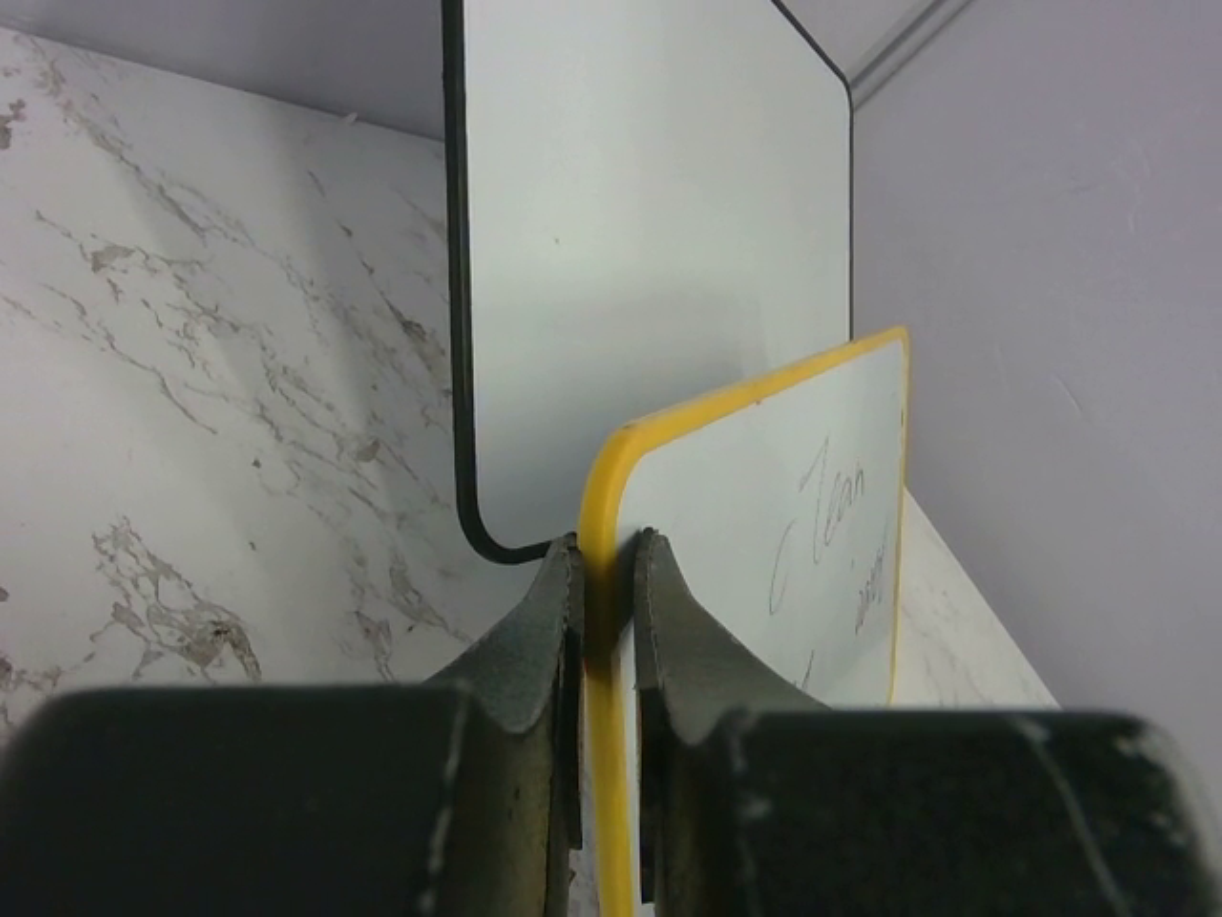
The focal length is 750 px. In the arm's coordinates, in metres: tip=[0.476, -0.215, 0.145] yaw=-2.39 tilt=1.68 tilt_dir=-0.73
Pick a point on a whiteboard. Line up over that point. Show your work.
Whiteboard: pixel (646, 151)
Where the gripper would land: (613, 554)
Gap right in the picture: about 0.014 m
Gap up in the picture: about 0.244 m
Picture right, in the arm's axes = (cos(yaw), sin(yaw)) = (cos(-2.39), sin(-2.39)) = (-0.731, -0.683)
Picture up, in the arm's axes = (-sin(yaw), cos(yaw)) = (0.683, -0.731)
Move = gap right * picture right + gap up * picture up = 0.014 * (-0.731, -0.683) + 0.244 * (0.683, -0.731) = (0.156, -0.188) m
Target = tip + move = (0.476, -0.215) + (0.156, -0.188) = (0.632, -0.403) m
Distance to move = sqrt(0.156^2 + (-0.188)^2) = 0.244 m
Lined up already (within 0.02 m)? 0.244 >= 0.02, so no
